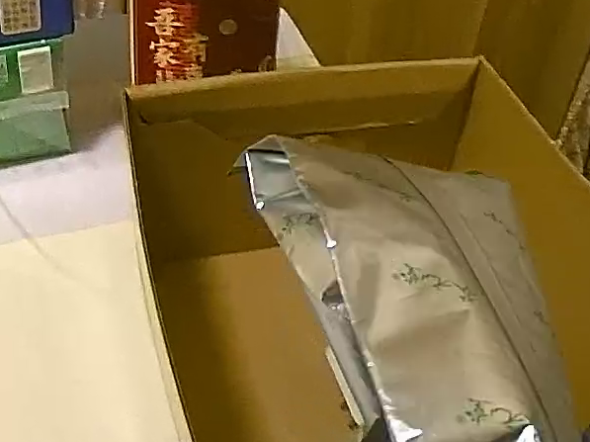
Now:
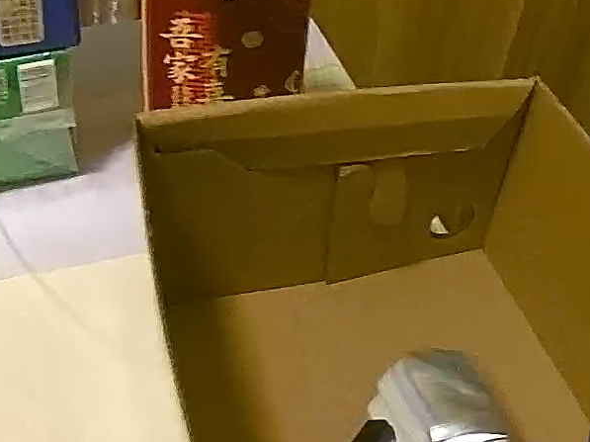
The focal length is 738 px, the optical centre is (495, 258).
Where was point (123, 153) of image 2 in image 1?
[111, 134]
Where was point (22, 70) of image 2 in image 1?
[21, 56]
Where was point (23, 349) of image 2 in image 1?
[21, 305]
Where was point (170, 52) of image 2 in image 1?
[154, 39]
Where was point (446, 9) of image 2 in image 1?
[414, 3]
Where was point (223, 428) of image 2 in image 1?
[201, 371]
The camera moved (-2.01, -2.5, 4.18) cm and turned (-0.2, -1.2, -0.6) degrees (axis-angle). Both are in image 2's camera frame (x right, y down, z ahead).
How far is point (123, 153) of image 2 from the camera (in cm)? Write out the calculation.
Same point in image 1: (111, 134)
Lens distortion: too large to triangulate
Estimated depth ≈ 45.6 cm
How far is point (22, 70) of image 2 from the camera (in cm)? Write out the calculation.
Same point in image 1: (21, 56)
Lens distortion: too large to triangulate
Estimated depth ≈ 35.7 cm
